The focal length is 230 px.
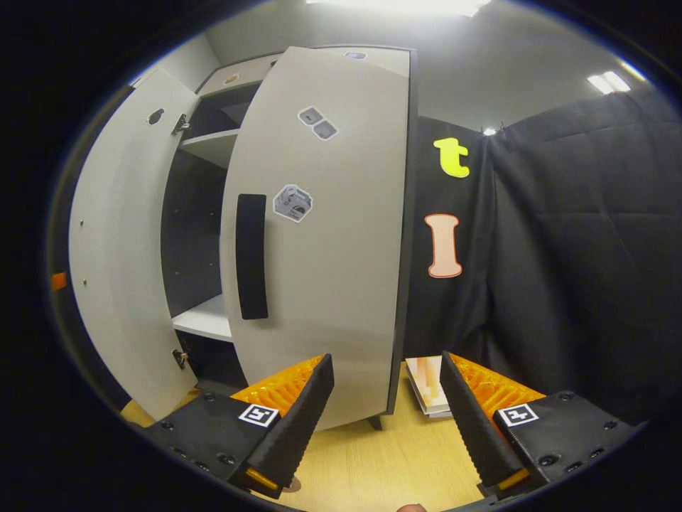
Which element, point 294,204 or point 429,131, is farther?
point 429,131

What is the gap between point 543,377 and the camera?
0.519 metres

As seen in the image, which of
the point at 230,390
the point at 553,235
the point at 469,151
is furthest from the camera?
the point at 469,151

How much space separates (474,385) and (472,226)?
112.4 centimetres

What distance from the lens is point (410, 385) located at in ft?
2.235

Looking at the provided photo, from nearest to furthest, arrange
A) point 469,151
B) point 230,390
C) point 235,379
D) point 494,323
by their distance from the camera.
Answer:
1. point 230,390
2. point 235,379
3. point 494,323
4. point 469,151

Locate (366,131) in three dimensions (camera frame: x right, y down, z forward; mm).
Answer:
(31, -233, 320)

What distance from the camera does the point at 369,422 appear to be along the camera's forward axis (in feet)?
1.511

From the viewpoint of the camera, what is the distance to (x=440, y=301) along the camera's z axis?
3.157 ft

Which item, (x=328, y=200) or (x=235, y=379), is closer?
(x=328, y=200)

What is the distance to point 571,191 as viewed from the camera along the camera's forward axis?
486mm

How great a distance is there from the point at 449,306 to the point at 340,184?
91.9 centimetres

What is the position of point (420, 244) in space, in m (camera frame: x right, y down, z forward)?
(0.345, -0.059, 0.938)

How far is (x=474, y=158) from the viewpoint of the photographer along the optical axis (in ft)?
3.321

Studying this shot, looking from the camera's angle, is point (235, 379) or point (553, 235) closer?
point (235, 379)

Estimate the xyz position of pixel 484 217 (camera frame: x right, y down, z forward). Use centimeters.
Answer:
(73.5, -23.9, 99.4)

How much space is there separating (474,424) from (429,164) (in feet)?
3.795

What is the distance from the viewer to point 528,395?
6.1 centimetres

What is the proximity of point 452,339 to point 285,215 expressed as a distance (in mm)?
1080

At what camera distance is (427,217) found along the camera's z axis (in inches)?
37.52

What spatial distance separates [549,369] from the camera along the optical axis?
19.84 inches

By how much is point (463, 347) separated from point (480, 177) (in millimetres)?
1084

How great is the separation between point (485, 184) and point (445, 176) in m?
0.261
